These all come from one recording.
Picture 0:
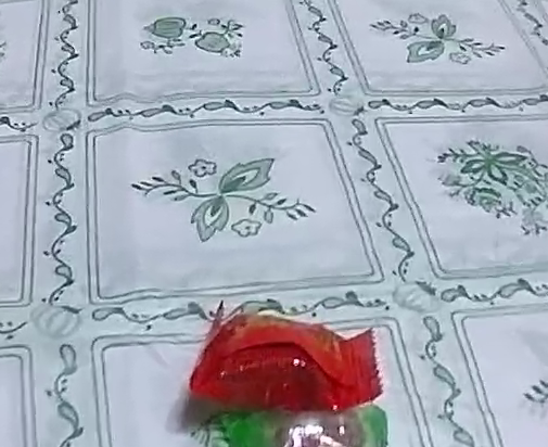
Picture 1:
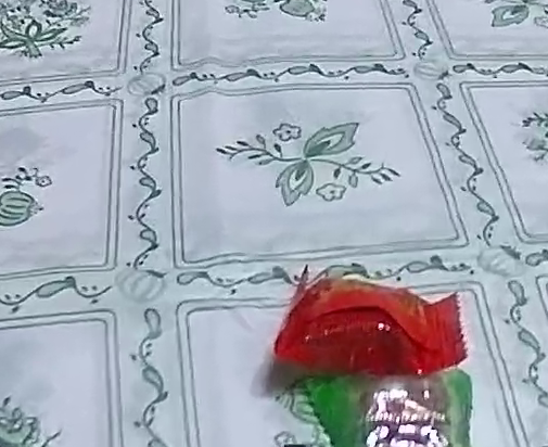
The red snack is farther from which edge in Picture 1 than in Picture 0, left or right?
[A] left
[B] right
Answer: A
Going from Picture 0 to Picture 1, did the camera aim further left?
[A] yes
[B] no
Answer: A
